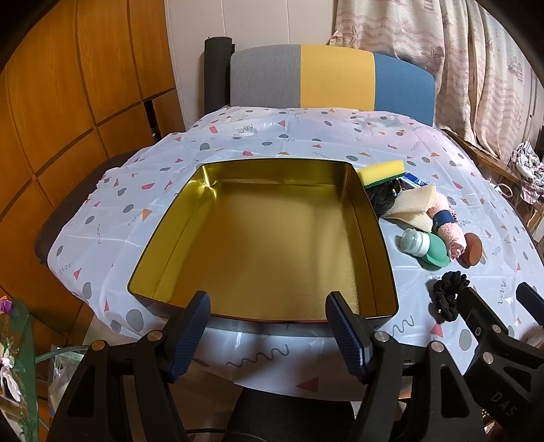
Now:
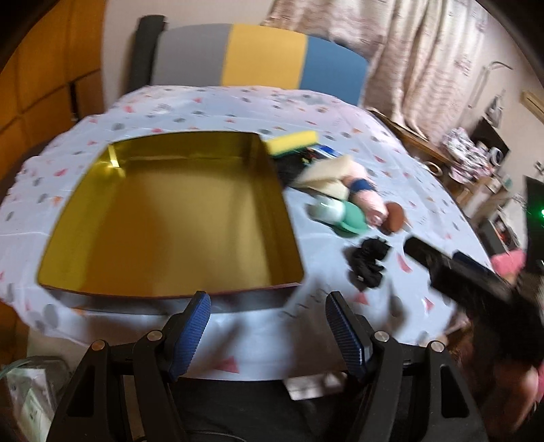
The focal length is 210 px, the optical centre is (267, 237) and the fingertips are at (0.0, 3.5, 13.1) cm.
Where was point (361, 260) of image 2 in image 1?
[442, 293]
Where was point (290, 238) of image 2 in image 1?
[385, 271]
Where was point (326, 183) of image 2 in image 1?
[413, 214]
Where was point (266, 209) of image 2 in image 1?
[358, 240]
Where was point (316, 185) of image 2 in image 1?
[404, 216]
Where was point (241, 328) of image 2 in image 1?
[330, 352]
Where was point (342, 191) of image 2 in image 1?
[427, 223]
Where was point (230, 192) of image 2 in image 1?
[321, 219]
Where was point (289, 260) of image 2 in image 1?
[381, 292]
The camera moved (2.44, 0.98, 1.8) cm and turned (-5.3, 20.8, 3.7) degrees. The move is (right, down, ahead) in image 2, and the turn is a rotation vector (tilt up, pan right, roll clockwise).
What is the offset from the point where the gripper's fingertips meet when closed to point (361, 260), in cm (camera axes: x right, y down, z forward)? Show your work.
In image 1: (442, 293)
Lens distortion: too large to triangulate
Depth: about 24.8 cm
Right of the camera: about 12.1 cm
Down from the camera: about 2.9 cm
From the fingertips = (right, down, depth) - fingertips = (12.1, 2.9, 24.8) - (0.0, 3.5, 13.1) = (12.1, -0.6, 11.7) cm
Would the fingertips close on that exact spot? no
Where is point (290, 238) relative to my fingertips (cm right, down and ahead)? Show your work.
In image 1: (385, 271)
Lens distortion: too large to triangulate
Depth: about 20.1 cm
Right of the camera = (x - centre x) * depth / focal length = (290 - 267) * 20.1 / 210 = 2.2 cm
Down from the camera = (y - centre y) * depth / focal length = (238 - 237) * 20.1 / 210 = 0.1 cm
From the fingertips = (right, down, depth) - fingertips = (2.2, 0.1, 20.1) - (0.0, 3.5, 13.1) = (2.2, -3.4, 7.0) cm
Would the fingertips close on that exact spot? no
